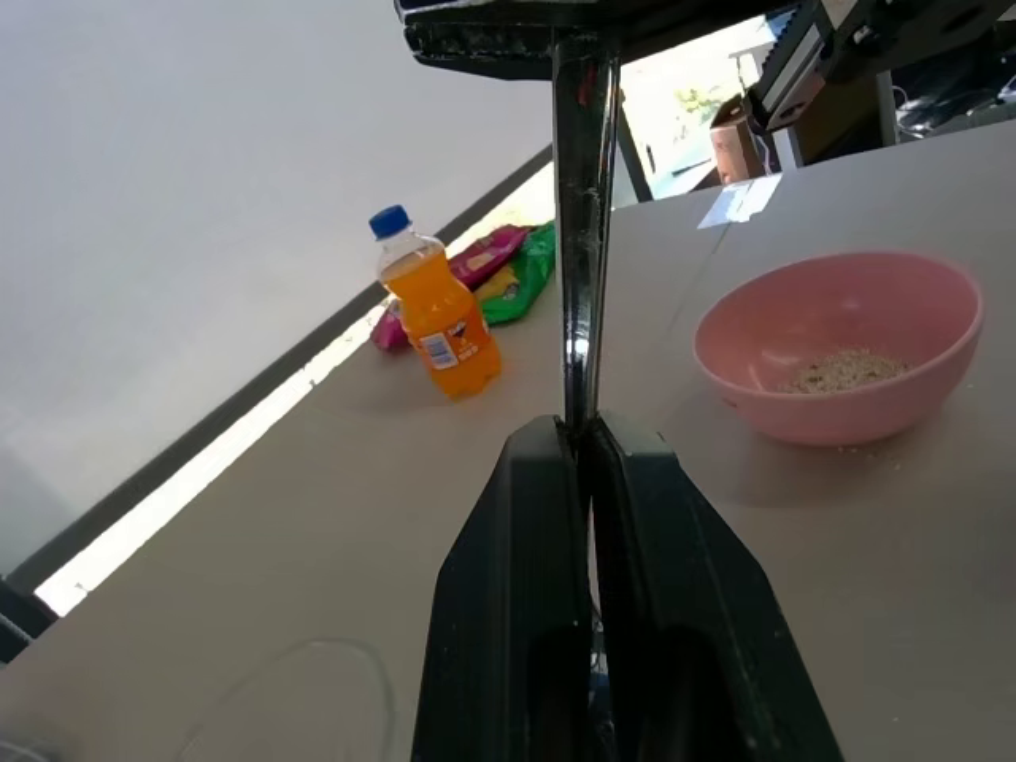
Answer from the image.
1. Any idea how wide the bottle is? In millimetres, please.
58
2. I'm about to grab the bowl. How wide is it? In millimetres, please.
131
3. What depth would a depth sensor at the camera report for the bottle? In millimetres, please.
495
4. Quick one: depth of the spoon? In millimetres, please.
91
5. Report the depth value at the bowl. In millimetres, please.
322
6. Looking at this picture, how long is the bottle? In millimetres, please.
164
